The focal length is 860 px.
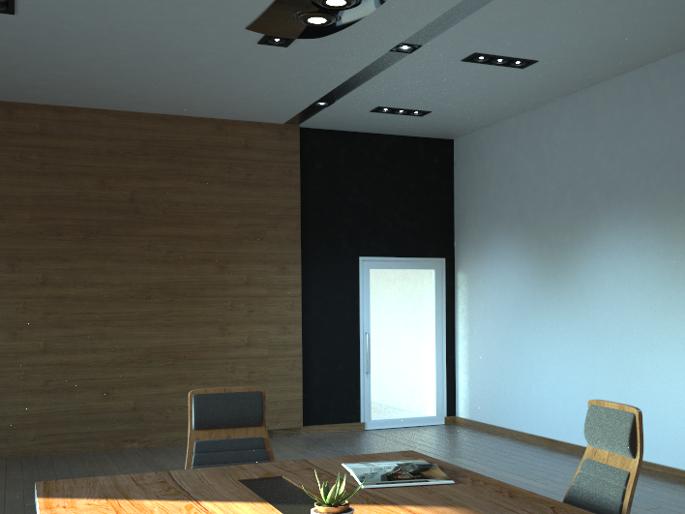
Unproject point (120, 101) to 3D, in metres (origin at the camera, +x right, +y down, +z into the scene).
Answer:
(-2.31, -1.62, 9.27)

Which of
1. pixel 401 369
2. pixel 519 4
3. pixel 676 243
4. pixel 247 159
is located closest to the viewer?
pixel 519 4

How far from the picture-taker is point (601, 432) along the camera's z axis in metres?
3.51

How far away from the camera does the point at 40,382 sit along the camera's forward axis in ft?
30.3

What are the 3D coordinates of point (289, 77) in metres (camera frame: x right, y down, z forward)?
(-0.49, -1.69, 8.32)

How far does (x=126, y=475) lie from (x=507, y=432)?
676 centimetres

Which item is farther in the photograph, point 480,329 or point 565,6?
point 480,329

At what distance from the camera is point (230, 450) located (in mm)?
4361

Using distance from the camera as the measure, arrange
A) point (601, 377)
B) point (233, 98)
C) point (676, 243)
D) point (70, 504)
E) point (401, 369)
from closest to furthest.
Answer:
point (70, 504) < point (676, 243) < point (601, 377) < point (233, 98) < point (401, 369)

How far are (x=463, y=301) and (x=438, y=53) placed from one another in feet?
13.7

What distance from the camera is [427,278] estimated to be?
435 inches

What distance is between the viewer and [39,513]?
10.2 feet

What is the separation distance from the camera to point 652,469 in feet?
24.6

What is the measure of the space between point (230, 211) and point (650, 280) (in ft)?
15.7

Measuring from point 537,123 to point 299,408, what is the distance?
14.1 ft

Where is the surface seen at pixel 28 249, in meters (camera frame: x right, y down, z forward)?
(-3.30, -0.07, 9.27)

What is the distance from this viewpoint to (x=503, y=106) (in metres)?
9.46

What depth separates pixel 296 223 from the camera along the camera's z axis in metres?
10.3

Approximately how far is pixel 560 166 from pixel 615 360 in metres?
2.19

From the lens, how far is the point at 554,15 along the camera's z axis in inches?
256

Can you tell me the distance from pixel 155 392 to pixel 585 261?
4.90 metres

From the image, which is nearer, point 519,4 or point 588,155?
point 519,4

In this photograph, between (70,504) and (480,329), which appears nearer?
(70,504)
